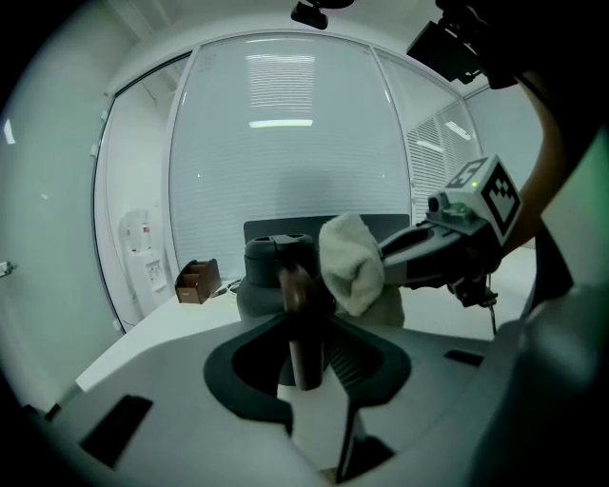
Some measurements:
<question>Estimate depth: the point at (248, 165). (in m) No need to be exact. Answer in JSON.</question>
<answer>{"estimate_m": 0.57}</answer>
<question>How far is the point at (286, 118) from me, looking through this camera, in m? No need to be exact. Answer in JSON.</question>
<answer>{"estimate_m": 0.55}</answer>
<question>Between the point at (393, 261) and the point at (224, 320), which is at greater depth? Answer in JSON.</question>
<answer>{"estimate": "point at (224, 320)"}</answer>
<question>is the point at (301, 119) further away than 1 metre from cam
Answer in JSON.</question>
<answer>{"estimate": false}</answer>
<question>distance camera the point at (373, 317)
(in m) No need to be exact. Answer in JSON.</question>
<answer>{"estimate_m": 0.12}</answer>
